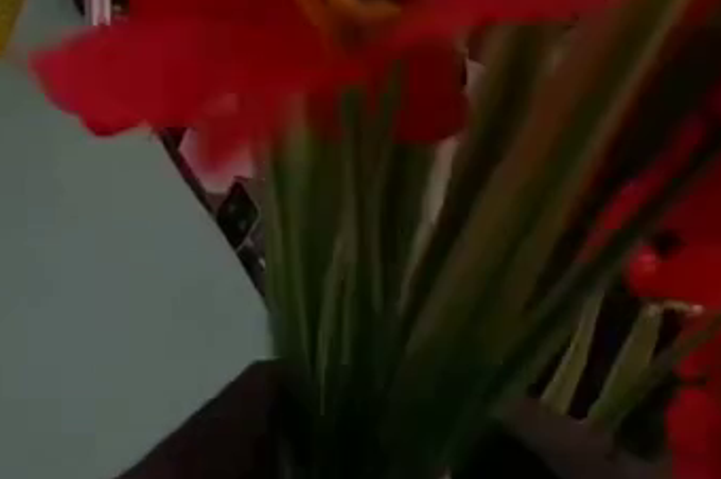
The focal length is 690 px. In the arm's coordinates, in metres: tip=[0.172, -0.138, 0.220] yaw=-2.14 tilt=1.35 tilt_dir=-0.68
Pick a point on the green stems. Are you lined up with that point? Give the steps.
Green stems: pixel (353, 444)
Spot straight below the gripper: below the image
Offset right in the image ≈ -0.009 m
Offset up in the image ≈ -0.020 m (measured in the arm's xy plane; from this camera angle, the point appears above the landing spot)
Image right, in the arm's axes = (cos(yaw), sin(yaw)) = (cos(-2.14), sin(-2.14)) = (-0.539, -0.842)
Image up, in the arm's axes = (-sin(yaw), cos(yaw)) = (0.842, -0.539)
Move = offset right * image right + offset up * image up = -0.009 * (-0.539, -0.842) + (-0.020) * (0.842, -0.539) = (-0.012, 0.018) m
Target = tip + move = (0.172, -0.138) + (-0.012, 0.018) = (0.160, -0.120) m
Length of the move = sqrt((-0.012)^2 + 0.018^2) = 0.022 m
Lined up (within 0.02 m)? 0.022 >= 0.02, so no
